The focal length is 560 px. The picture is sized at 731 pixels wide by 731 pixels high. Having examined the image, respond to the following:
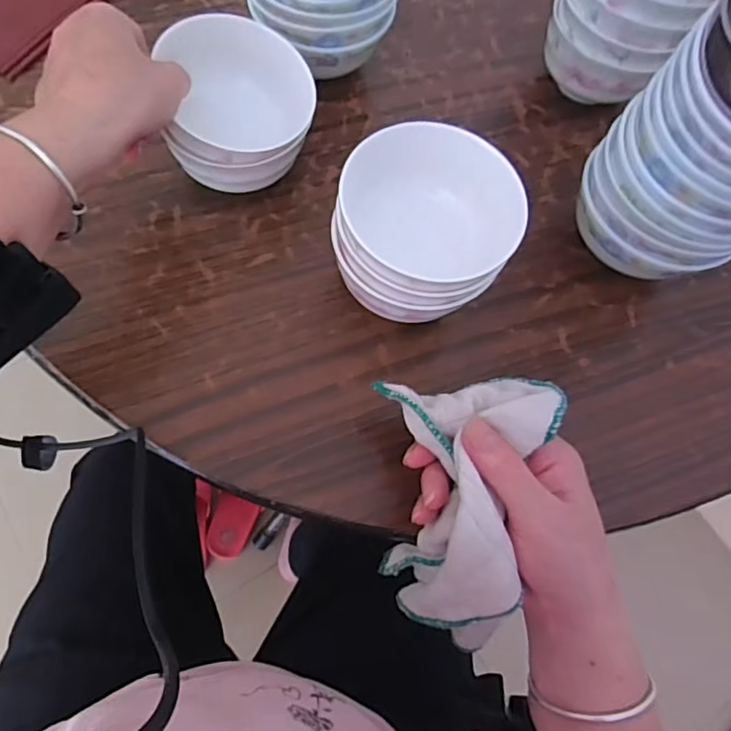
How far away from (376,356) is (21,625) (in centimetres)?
41.4

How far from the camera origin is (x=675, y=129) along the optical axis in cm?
32.3

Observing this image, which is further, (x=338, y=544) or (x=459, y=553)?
(x=338, y=544)

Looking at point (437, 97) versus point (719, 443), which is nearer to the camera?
point (719, 443)

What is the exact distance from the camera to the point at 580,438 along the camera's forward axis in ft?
1.310

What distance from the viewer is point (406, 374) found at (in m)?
0.382

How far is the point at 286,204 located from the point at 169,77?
0.128 metres

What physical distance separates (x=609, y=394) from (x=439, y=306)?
0.498 feet

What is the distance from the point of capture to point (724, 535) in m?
1.207

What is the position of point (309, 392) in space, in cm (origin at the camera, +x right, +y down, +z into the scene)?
(-3.9, 1.8, 36.6)

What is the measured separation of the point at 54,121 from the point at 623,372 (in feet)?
1.255

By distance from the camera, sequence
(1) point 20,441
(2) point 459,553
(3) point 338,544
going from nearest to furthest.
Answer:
(2) point 459,553 → (1) point 20,441 → (3) point 338,544

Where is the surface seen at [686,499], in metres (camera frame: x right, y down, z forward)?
(0.203, 0.086, 0.387)

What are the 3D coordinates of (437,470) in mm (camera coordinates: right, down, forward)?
(38, 59, 317)

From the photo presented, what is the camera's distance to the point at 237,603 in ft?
3.139

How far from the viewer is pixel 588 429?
15.79 inches

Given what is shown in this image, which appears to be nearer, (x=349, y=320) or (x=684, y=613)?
(x=349, y=320)

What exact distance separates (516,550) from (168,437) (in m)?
0.210

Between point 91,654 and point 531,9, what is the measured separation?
0.701m

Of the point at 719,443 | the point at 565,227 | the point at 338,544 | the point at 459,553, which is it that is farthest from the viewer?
the point at 338,544

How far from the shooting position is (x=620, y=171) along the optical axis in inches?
14.33

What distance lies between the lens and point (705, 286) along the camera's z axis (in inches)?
17.97

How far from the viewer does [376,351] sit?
38.5 cm
